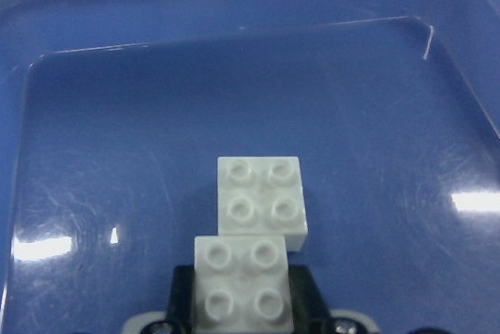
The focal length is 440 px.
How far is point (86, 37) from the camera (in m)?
0.227
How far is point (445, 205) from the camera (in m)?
0.182
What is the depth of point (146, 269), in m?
0.168
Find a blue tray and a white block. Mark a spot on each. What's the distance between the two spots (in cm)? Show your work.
Blue tray: at (95, 93), depth ~ 21.5 cm
White block: at (259, 188), depth ~ 16.5 cm
Offset in the image plane ~ 8.5 cm
Depth offset = 21.5 - 16.5 = 5.0 cm
Straight-line distance = sqrt(offset in the image plane**2 + depth offset**2) = sqrt(8.5**2 + 5.0**2) = 9.9 cm
